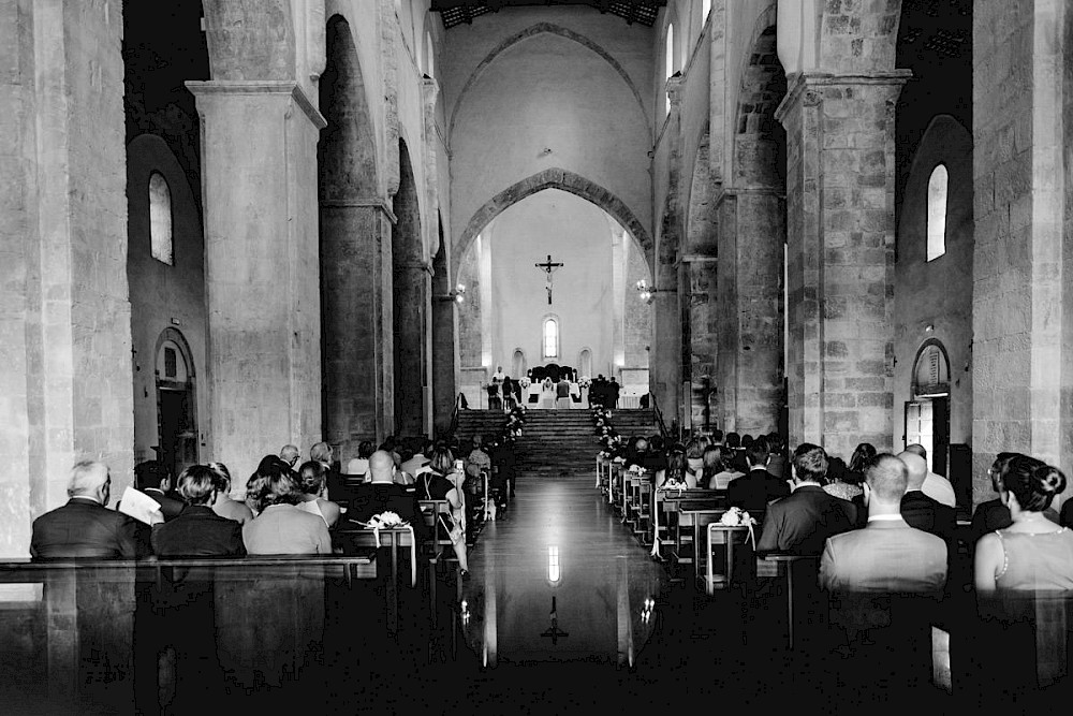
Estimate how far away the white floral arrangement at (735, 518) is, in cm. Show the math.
Edges: (719, 520), (756, 521)
Actual span ~ 26.7 cm
Span in the image = sqrt((756 - 719)**2 + (521 - 520)**2) = 37 px
Focal length ~ 1000 px
Depth = focal length * actual span / span in the image = 1000 * 26.7 / 37 = 721.6 cm
